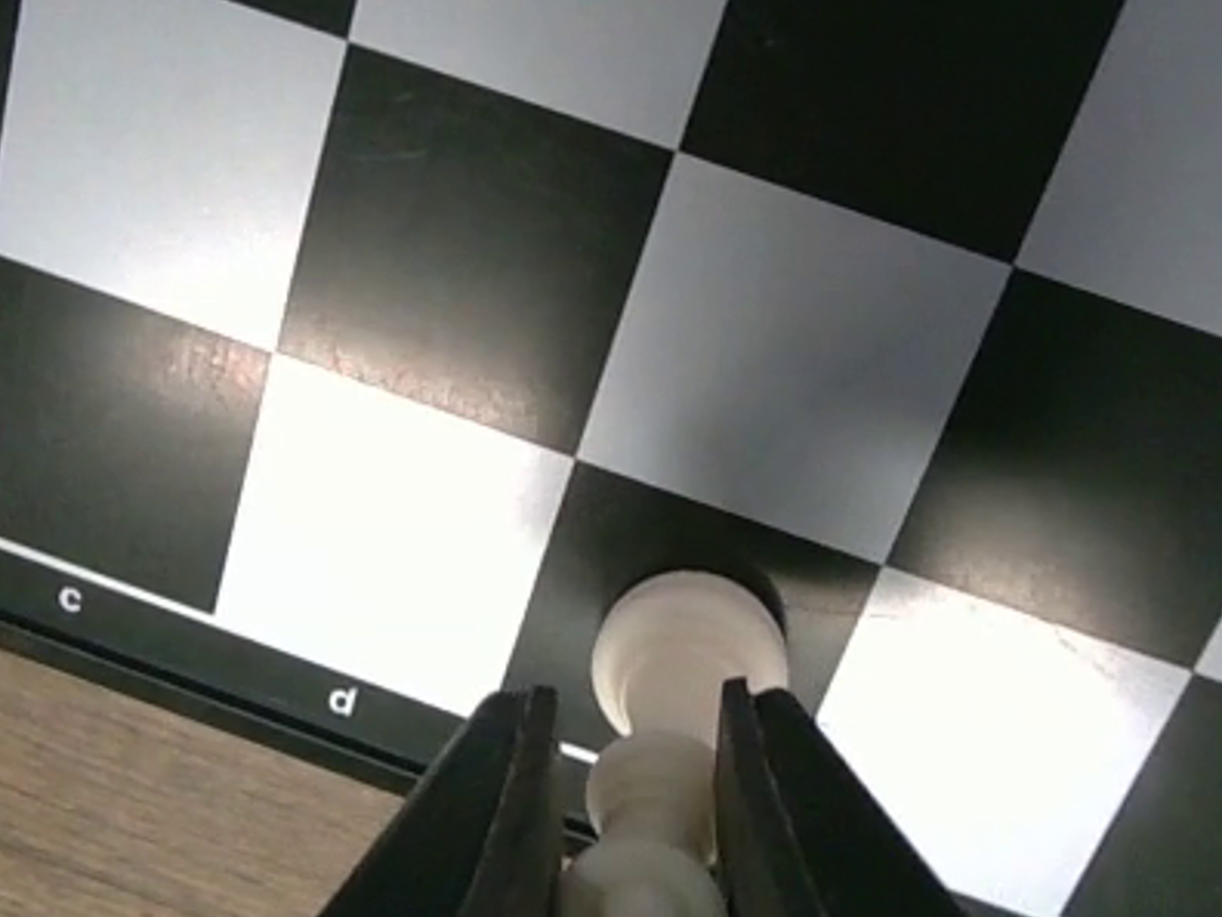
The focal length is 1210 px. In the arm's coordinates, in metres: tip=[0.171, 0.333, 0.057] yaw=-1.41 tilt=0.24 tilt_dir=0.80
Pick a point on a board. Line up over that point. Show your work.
Board: at (347, 159)
Going straight down, the gripper lands at: (637, 762)
Error right in the image ≈ -0.031 m
Error up in the image ≈ 0.045 m
Image right, in the arm's axes = (cos(yaw), sin(yaw)) = (cos(-1.41), sin(-1.41)) = (0.160, -0.987)
Image up, in the arm's axes = (-sin(yaw), cos(yaw)) = (0.987, 0.160)
Move = error right × image right + error up × image up = -0.031 × (0.160, -0.987) + 0.045 × (0.987, 0.160) = (0.039, 0.038) m
Target = tip + move = (0.171, 0.333) + (0.039, 0.038) = (0.210, 0.371) m
Distance to move = √(0.039² + 0.038²) = 0.054 m
Lined up to begin with (within 0.02 m)? 0.054 ≥ 0.02, so no
